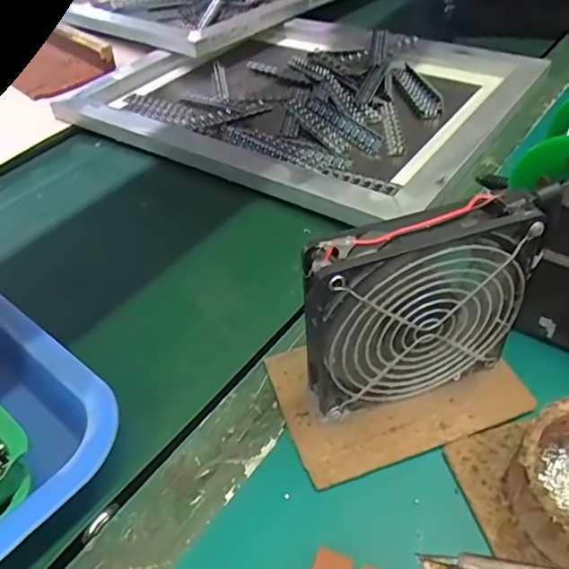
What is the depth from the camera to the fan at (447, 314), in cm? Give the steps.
Edges: (302, 271), (560, 201)
Real size across the line of sight: about 14.7 cm
Size in pixels = sqrt((560 - 302)^2 + (271 - 201)^2) = 267 px
Focal length: about 540 px
Depth = focal length * real size / size in pixels = 540 * 14.7 / 267 = 29.7 cm
